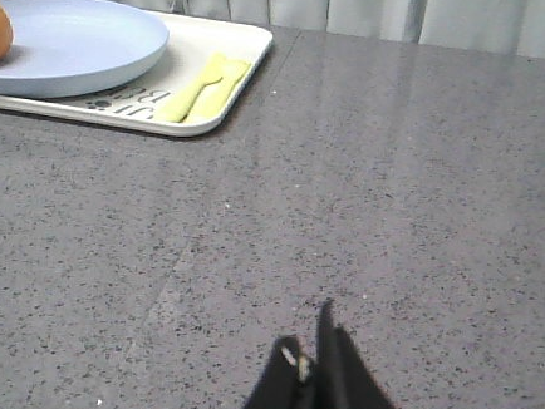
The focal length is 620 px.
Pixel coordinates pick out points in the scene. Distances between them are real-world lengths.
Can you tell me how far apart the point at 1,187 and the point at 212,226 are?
5.74 inches

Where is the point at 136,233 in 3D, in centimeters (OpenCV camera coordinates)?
(-8.4, 1.8, 38.9)

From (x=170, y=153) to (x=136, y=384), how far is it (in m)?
0.220

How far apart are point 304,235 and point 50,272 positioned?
152mm

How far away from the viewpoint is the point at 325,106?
1.854ft

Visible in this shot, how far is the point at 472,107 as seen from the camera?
58.2cm

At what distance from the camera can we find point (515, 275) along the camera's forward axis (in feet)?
1.223

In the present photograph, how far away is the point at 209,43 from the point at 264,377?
0.611 m

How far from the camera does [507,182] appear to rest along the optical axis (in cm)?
46.5

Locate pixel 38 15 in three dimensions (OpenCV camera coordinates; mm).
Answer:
(-246, -199, 672)

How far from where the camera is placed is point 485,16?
696mm

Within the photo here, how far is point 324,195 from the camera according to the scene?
0.438 meters

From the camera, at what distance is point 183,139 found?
0.493m

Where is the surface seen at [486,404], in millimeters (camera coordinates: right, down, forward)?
(102, 95, 290)

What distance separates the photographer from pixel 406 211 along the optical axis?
42.5 centimetres

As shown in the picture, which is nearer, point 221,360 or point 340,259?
point 221,360

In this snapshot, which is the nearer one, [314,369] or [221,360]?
[314,369]

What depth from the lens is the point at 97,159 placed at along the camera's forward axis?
0.459 m

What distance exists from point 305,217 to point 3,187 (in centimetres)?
20.2

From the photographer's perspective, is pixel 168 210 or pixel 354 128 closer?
pixel 168 210

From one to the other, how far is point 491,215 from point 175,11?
0.501 meters

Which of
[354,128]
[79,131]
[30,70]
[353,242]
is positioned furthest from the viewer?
[30,70]

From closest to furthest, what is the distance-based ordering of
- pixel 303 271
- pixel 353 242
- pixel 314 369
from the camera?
pixel 314 369 < pixel 303 271 < pixel 353 242
